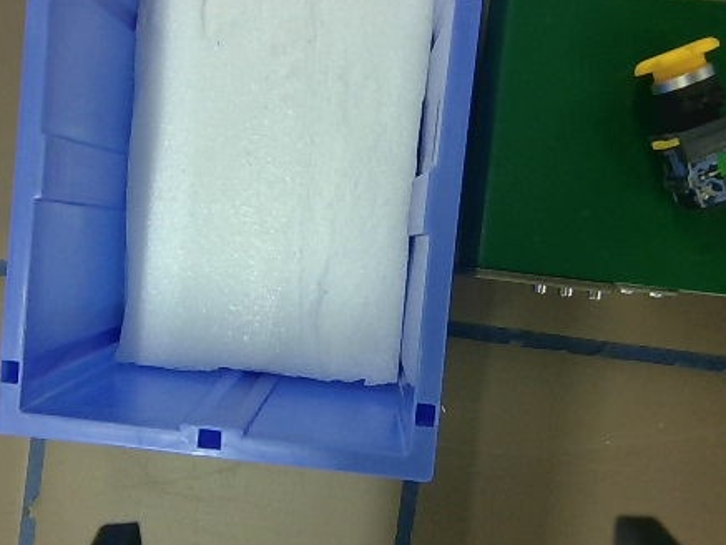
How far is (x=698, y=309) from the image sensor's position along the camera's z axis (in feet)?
1.578

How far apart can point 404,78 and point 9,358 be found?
25.8 cm

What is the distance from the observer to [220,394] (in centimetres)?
40.2

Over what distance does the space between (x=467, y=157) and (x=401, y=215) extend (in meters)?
0.052

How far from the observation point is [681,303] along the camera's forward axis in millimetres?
481

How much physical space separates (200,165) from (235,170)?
0.068 feet

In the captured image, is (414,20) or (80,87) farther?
(414,20)

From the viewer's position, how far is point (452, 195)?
33.8 cm

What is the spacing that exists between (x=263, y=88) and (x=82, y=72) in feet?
0.345

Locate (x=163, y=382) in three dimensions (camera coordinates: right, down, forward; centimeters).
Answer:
(-11.0, 6.1, 41.9)

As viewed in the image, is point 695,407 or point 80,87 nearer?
point 80,87

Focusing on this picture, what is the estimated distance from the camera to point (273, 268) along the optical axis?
446 mm

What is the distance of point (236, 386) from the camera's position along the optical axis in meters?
0.424

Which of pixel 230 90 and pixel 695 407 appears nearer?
pixel 230 90

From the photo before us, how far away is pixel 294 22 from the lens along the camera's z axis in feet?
1.448

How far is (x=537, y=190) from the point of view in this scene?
40.5 cm

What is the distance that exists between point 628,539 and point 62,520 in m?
0.439

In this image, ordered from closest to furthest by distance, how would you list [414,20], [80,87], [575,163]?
[80,87]
[575,163]
[414,20]

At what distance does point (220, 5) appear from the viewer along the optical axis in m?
0.442

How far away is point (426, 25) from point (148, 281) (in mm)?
218

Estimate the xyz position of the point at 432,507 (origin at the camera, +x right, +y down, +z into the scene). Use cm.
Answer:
(4.3, 14.7, 48.8)

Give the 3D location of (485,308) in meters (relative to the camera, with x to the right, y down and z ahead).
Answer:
(0.075, 0.022, 0.481)

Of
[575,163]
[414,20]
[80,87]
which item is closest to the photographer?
[80,87]
